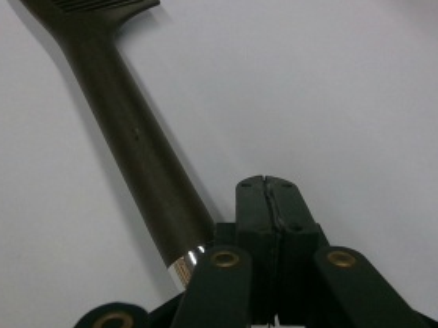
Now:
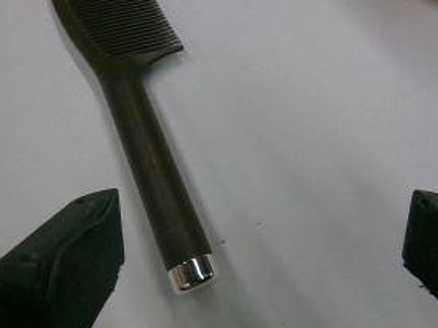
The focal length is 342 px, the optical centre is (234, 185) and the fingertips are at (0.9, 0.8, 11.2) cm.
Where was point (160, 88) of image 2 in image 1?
[136, 52]
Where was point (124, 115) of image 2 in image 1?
[90, 79]
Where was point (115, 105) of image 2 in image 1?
[79, 69]
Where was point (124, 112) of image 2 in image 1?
[90, 76]
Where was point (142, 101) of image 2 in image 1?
[115, 62]
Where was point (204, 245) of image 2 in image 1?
[211, 231]
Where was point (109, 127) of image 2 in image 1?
[75, 97]
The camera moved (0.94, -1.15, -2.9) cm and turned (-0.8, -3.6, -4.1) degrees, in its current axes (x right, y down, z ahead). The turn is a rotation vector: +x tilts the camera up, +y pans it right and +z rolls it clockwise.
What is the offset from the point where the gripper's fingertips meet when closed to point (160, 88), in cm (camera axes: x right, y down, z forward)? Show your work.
Same point in image 1: (136, 52)
Lens distortion: small
Without the rotation = (136, 52) rotated by (0.8, 3.6, 4.1) degrees = (168, 43)
Shift in y = 43 - 88 = -45 px
Pixels from centre = 43 - 185 = -142 px
Depth = (focal length * move down - pixels from centre * move ahead) / shift = (342 * (-1.15) - (-142) * (-2.9)) / (-45) = (-393.3 - 411.8) / (-45) = -805.1 / (-45) = 17.9 cm
Right of the camera = (x - centre x) * depth / focal length = (160 - 234) * 17.9 / 342 = -3.9 cm
Down from the camera = (y - centre y) * depth / focal length = (88 - 185) * 17.9 / 342 = -5.1 cm
Offset = (right, down, depth) - fingertips = (-3.9, -5.1, 17.9) - (0.9, 0.8, 11.2) = (-4.8, -5.9, 6.7) cm
Between the fingers? no
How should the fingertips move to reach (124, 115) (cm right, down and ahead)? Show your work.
Same point in image 1: (90, 79)
Lens distortion: small
Without the rotation = (90, 79) rotated by (0.8, 3.6, 4.1) degrees = (122, 67)
Shift in y = 67 - 115 = -48 px
Pixels from centre = 67 - 185 = -118 px
Depth = (focal length * move down - pixels from centre * move ahead) / shift = (342 * (-1.15) - (-118) * (-2.9)) / (-48) = (-393.3 - 342.2) / (-48) = -735.5 / (-48) = 15.3 cm
Right of the camera = (x - centre x) * depth / focal length = (124 - 234) * 15.3 / 342 = -4.9 cm
Down from the camera = (y - centre y) * depth / focal length = (115 - 185) * 15.3 / 342 = -3.1 cm
Offset = (right, down, depth) - fingertips = (-4.9, -3.1, 15.3) - (0.9, 0.8, 11.2) = (-5.8, -3.9, 4.1) cm
Between the fingers? no
